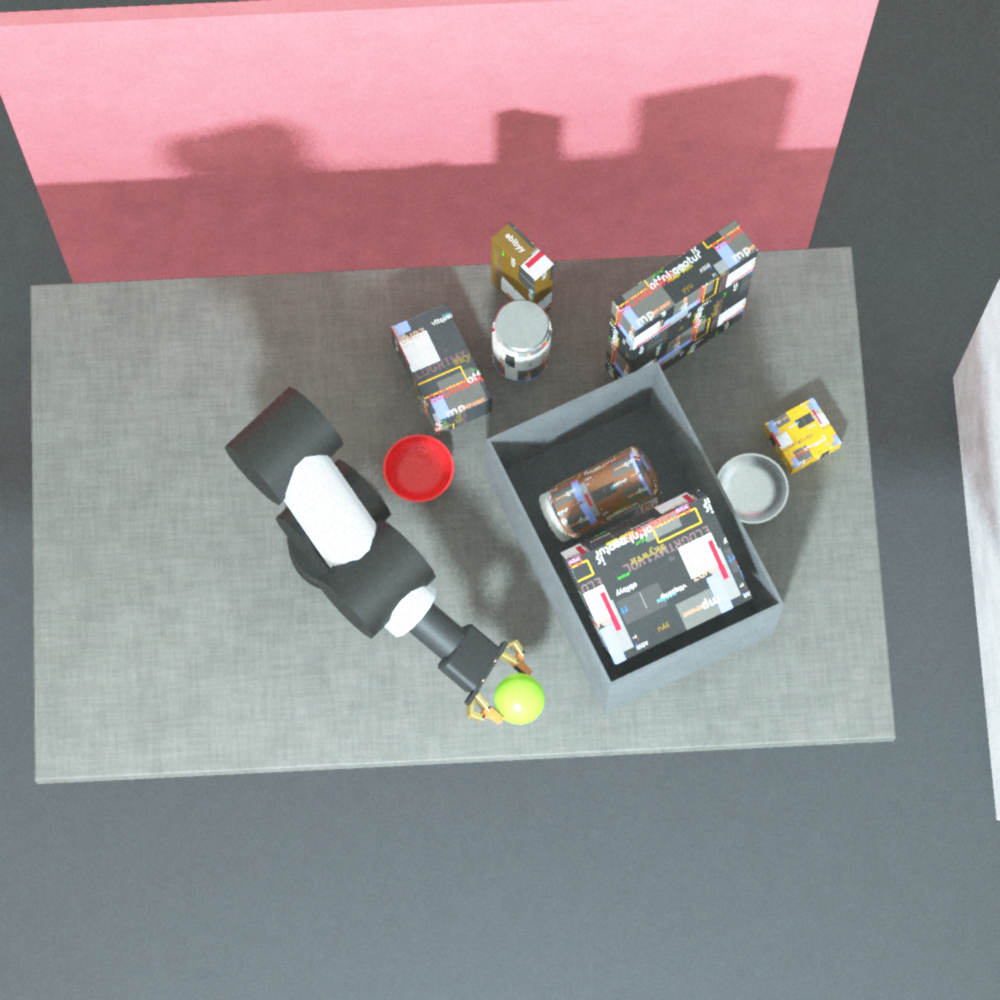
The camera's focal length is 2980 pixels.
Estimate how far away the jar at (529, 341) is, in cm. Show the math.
Physical span ~ 8.1 cm
Opposite edges: (492, 341), (550, 341)
Span in the image = 550 - 492 = 58 px
Distance from the camera = focal length * physical span / span in the image = 2980 * 8.1 / 58 = 416.2 cm
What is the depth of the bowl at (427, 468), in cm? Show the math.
Physical span ~ 9.8 cm
Opposite edges: (383, 468), (453, 468)
Span in the image = 453 - 383 = 70 px
Distance from the camera = focal length * physical span / span in the image = 2980 * 9.8 / 70 = 417.2 cm
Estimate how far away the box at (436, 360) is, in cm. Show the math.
Physical span ~ 16.7 cm
Opposite edges: (416, 316), (466, 422)
Span in the image = sqrt((466 - 416)**2 + (422 - 316)**2) = 117 px
Distance from the camera = focal length * physical span / span in the image = 2980 * 16.7 / 117 = 425.4 cm
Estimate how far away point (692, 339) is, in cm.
419.5
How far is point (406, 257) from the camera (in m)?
4.836
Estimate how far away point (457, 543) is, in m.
4.175
